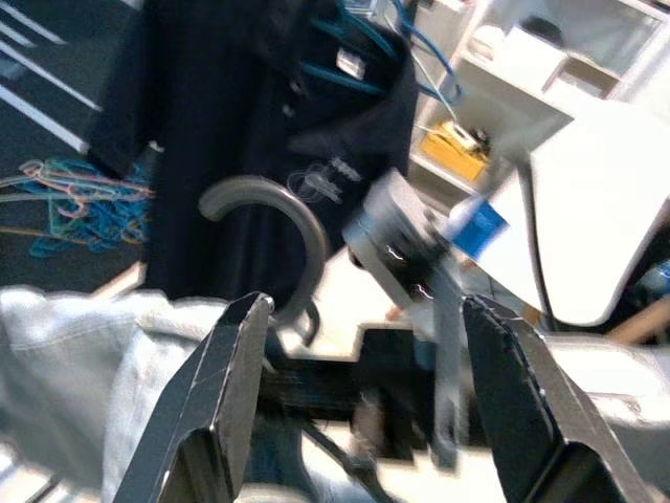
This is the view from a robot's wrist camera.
[INFO] deeper object, the spot at pixel (521, 370) vs the spot at pixel (165, 146): the spot at pixel (165, 146)
[INFO] depth to the spot at pixel (347, 29): 48.5 centimetres
[INFO] nearer of the spot at pixel (292, 42) and the spot at pixel (596, 472): the spot at pixel (596, 472)
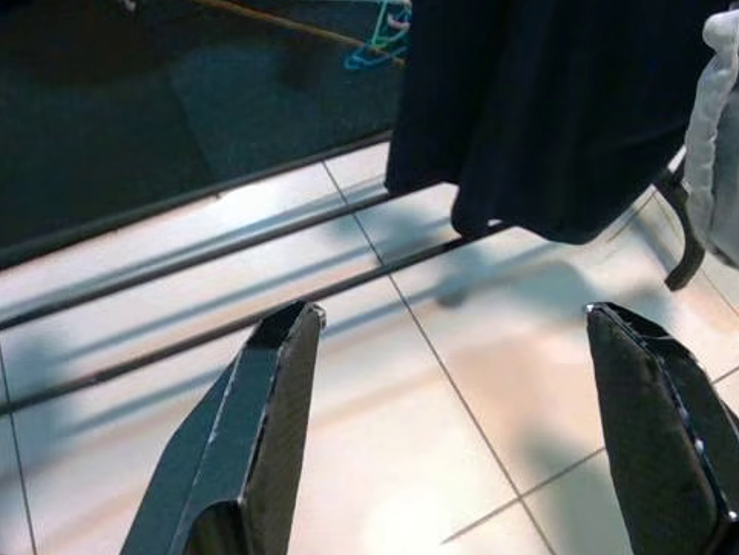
[INFO] deeper object, the spot at pixel (394, 537) vs the spot at pixel (686, 502): the spot at pixel (394, 537)
[INFO] depth to the spot at pixel (218, 138): 112.5 centimetres
[INFO] nearer of the spot at pixel (281, 344) and the spot at pixel (40, 288): the spot at pixel (281, 344)
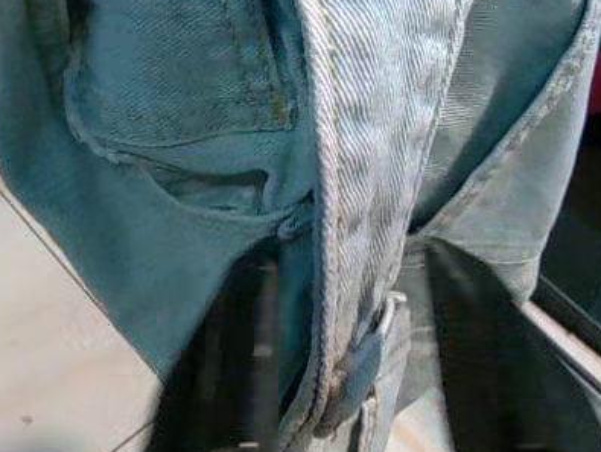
[INFO] deeper object, the spot at pixel (95, 194) vs the spot at pixel (172, 370): the spot at pixel (95, 194)
[INFO] depth to the spot at pixel (204, 373): 8.1 centimetres
[INFO] nearer of the spot at pixel (177, 414) and the spot at pixel (50, 37): the spot at pixel (177, 414)
